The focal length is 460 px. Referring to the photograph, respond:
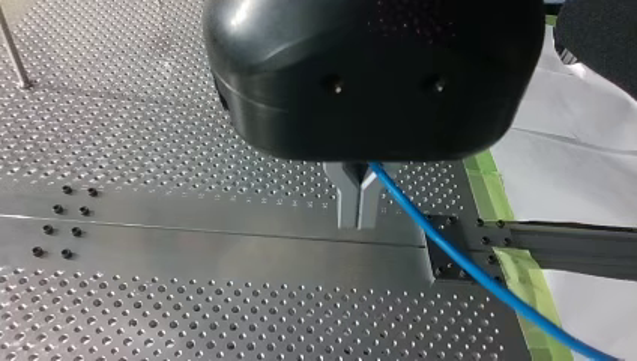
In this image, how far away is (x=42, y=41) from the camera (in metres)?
0.74

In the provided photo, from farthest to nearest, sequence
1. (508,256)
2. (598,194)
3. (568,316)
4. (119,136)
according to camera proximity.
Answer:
1. (598,194)
2. (119,136)
3. (508,256)
4. (568,316)

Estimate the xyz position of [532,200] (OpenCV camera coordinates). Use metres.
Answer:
(0.302, 0.009, 0.663)

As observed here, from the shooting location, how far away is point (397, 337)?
1.619ft

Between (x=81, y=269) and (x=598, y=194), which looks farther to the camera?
(x=598, y=194)

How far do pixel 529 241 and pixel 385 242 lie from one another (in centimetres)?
20.2

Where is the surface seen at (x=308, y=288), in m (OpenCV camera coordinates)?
(-0.017, 0.106, 0.517)

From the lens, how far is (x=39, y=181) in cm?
56.1

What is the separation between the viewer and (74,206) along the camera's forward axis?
54.4 cm

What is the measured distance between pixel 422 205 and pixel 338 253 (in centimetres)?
14.9

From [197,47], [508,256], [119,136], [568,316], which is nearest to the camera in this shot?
[568,316]

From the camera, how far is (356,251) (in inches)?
22.06

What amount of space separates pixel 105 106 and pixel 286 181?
291 mm

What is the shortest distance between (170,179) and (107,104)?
0.18 metres

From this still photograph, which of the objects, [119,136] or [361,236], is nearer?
[361,236]

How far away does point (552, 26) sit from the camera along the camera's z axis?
3.541 feet

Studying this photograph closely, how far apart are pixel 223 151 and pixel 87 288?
24.9cm

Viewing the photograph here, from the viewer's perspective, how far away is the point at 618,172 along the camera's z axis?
29.45 inches

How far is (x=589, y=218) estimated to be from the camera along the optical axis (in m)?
0.66

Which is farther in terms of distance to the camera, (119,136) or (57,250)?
(119,136)

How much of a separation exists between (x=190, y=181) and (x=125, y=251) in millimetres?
125

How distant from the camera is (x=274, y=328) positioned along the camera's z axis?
48.3 cm

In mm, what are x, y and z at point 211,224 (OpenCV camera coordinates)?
(-137, 37, 555)
